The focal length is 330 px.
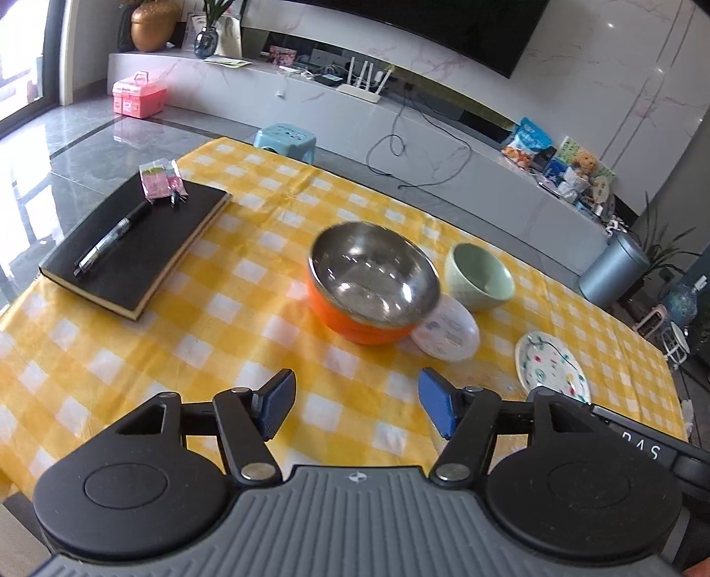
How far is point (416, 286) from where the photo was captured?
1.041 ft

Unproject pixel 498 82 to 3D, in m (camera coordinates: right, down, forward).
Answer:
(0.680, -1.024, 1.237)

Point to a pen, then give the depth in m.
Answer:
[108, 239], 0.258 m

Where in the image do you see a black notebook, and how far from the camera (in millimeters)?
[137,249], 270 millimeters

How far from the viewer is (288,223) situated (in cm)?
40.1

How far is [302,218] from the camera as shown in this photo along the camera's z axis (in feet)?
1.361

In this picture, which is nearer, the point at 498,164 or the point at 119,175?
the point at 119,175

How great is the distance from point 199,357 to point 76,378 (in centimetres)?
11.7

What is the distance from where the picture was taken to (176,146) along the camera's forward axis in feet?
3.821

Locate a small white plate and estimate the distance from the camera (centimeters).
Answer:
(448, 332), 36.2 centimeters

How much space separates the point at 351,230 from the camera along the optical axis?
1.049 feet

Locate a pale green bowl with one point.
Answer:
(479, 276)

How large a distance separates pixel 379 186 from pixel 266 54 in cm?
101.4

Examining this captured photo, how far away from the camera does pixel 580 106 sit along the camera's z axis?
3.830 feet

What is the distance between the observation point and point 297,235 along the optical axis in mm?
390

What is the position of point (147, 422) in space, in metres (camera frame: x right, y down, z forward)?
(-0.060, 0.036, 0.077)

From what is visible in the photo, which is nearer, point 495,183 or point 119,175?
point 119,175

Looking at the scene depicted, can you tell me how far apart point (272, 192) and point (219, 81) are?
1365 mm

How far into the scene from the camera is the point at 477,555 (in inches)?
1.46

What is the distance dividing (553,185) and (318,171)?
1465 mm

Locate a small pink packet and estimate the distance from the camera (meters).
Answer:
(156, 180), 0.336 meters

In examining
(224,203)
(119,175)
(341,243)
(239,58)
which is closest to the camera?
(341,243)

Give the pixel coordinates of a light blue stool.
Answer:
(286,139)
